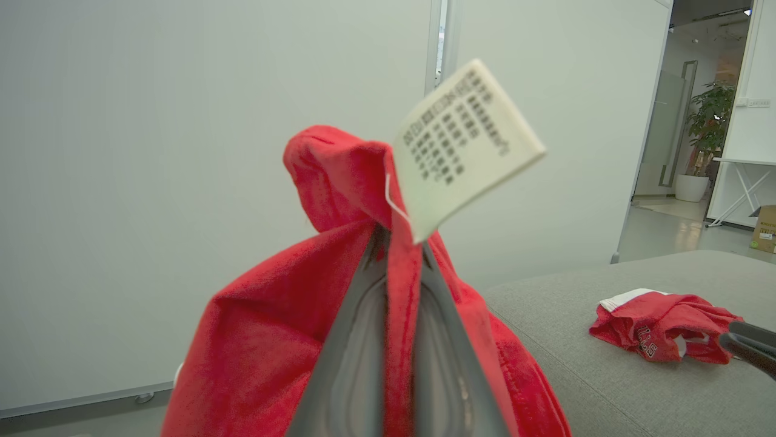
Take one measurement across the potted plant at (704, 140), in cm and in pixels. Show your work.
True span ≈ 141.8 cm
Edges: (694, 201), (715, 81)
Span in the image = √((715 - 694)² + (201 - 81)²) = 122 px
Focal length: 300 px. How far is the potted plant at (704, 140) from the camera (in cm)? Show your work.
Depth = focal length · true span / span in the image = 300 · 141.8 / 122 = 348.7 cm
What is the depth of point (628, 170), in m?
1.160
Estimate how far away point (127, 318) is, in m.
0.592
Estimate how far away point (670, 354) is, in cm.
38.2
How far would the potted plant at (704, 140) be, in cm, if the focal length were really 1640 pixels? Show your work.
Depth = focal length · true span / span in the image = 1640 · 141.8 / 122 = 1906.2 cm
